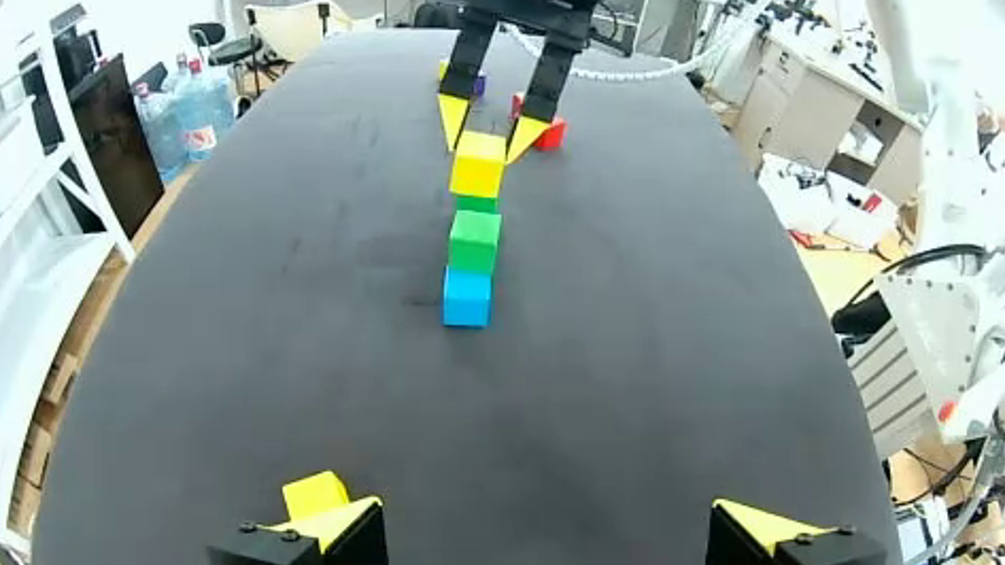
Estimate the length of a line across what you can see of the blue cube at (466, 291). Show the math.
Physical size ≈ 3.6 cm
Opposite edges: (466, 272), (466, 326)
Size in the image = 326 - 272 = 54 px
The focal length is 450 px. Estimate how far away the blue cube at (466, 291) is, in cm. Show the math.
Depth = focal length × physical size / size in the image = 450 × 3.6 / 54 = 30.0 cm
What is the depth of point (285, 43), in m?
1.433
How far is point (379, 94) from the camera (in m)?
0.495
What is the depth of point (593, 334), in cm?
32.4
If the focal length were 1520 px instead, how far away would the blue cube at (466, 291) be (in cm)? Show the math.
Depth = focal length × physical size / size in the image = 1520 × 3.6 / 54 = 101.3 cm
